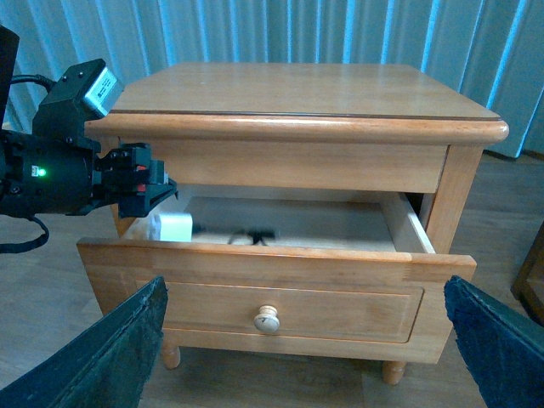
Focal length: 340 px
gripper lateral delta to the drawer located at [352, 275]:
Right: 2.6 in
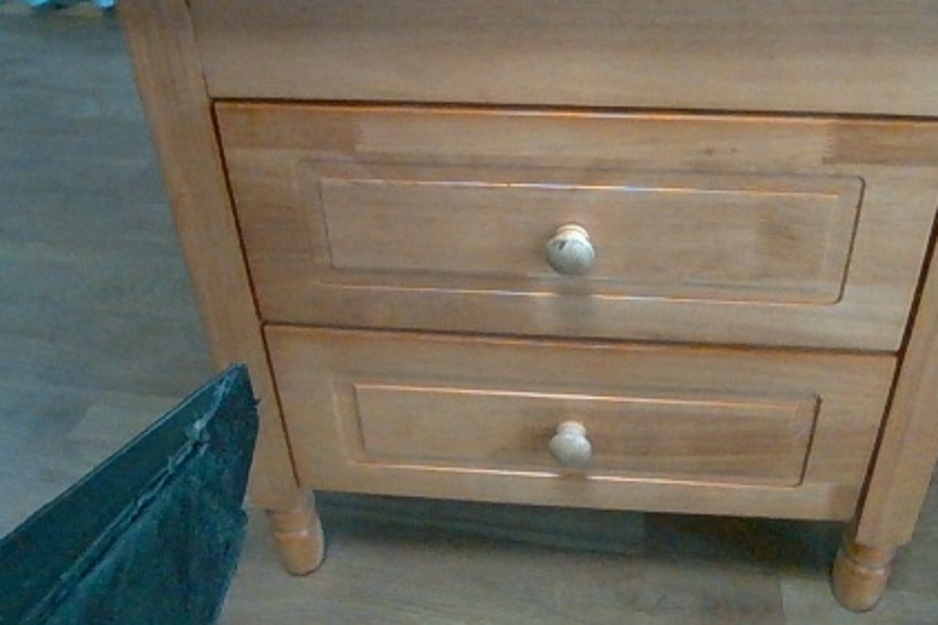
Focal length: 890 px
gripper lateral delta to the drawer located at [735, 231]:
Right: 3.9 in
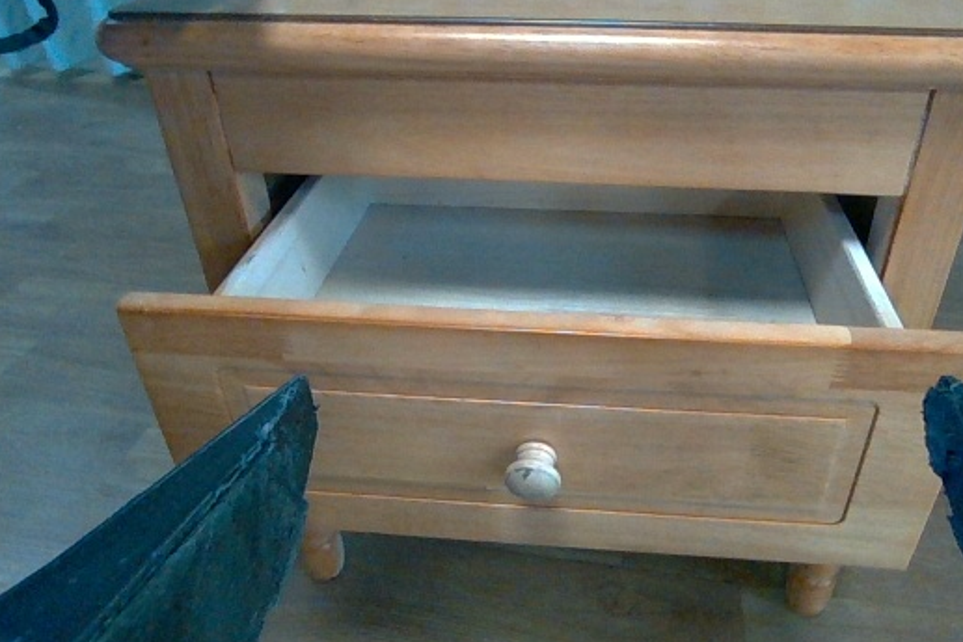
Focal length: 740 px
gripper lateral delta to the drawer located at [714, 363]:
Right: 2.4 in
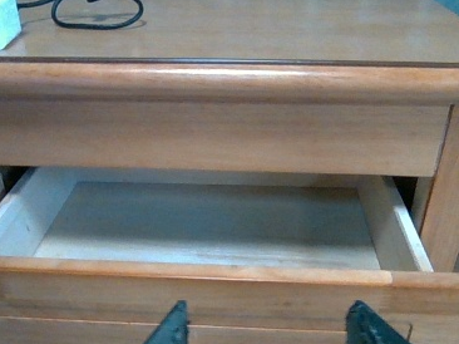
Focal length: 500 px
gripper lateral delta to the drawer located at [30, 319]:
Left: 5.2 in
